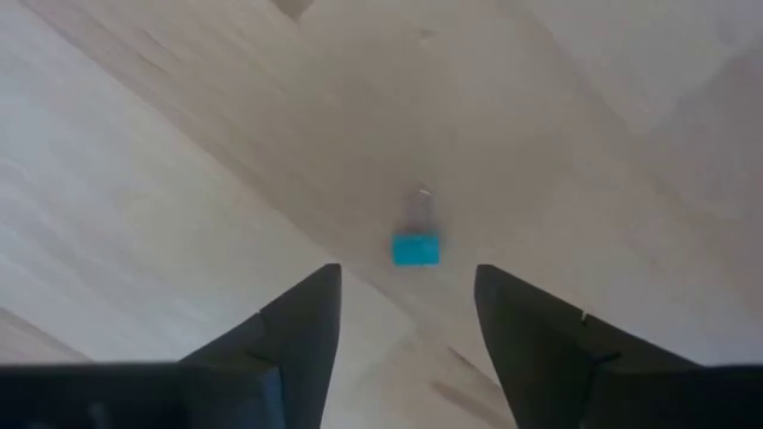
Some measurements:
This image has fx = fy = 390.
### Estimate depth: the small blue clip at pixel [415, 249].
124 mm or so.

